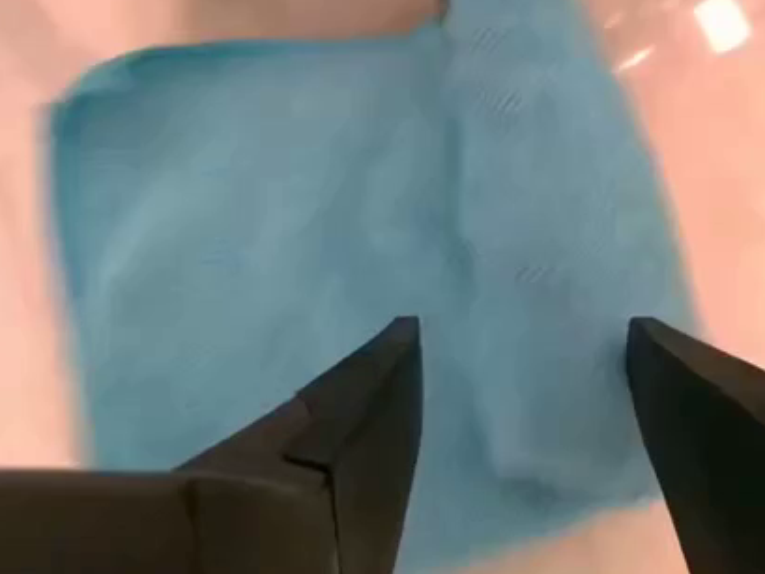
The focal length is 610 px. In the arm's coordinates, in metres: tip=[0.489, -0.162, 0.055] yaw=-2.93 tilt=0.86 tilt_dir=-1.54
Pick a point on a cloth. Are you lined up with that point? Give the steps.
Cloth: pixel (317, 187)
Spot straight below the gripper: (482, 409)
Error right in the picture: about -0.045 m
Error up in the picture: about 0.056 m
Picture right, in the arm's axes = (cos(yaw), sin(yaw)) = (cos(-2.93), sin(-2.93)) = (-0.978, -0.210)
Picture up, in the arm's axes = (-sin(yaw), cos(yaw)) = (0.210, -0.978)
Move = error right * picture right + error up * picture up = -0.045 * (-0.978, -0.210) + 0.056 * (0.210, -0.978) = (0.056, -0.045) m
New position = tip + move = (0.489, -0.162) + (0.056, -0.045) = (0.545, -0.207) m
Distance to move = sqrt(0.056^2 + (-0.045)^2) = 0.072 m
Lined up (within 0.02 m)? 0.072 >= 0.02, so no
